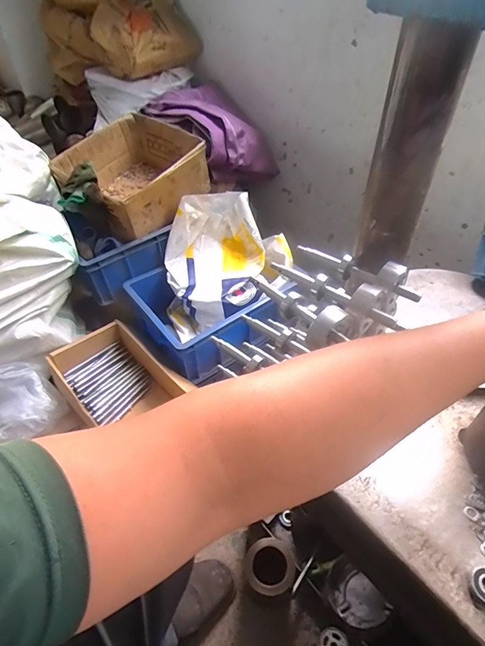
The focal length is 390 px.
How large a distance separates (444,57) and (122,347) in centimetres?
90.7

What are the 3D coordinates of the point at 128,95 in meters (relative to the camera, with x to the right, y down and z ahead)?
(-0.378, -0.752, 1.293)

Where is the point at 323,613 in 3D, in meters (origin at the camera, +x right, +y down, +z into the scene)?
(0.153, 0.549, 0.737)

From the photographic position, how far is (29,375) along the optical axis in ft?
2.93

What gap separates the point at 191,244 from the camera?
41.43 inches

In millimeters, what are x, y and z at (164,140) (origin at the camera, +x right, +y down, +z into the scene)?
(-220, -516, 1106)

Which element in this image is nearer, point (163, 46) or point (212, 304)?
point (212, 304)

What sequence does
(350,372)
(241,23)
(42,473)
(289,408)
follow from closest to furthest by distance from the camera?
(42,473)
(289,408)
(350,372)
(241,23)

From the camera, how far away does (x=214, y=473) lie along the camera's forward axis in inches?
8.56

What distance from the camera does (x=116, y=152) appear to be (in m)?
1.09

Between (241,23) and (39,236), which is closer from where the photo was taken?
(39,236)

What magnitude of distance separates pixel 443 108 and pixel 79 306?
1.08 metres

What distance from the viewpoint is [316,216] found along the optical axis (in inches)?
52.05

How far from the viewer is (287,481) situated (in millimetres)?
233

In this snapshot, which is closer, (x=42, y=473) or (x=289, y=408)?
(x=42, y=473)

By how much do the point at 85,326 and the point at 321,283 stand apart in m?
0.87

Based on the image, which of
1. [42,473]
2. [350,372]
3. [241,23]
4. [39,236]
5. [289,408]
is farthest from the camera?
[241,23]

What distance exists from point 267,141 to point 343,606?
1.28 metres

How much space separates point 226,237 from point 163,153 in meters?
0.31

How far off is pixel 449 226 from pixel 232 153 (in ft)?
2.03

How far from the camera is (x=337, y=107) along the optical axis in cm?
110.5

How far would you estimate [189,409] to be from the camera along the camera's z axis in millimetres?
234

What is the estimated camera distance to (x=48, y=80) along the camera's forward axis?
1.67 meters
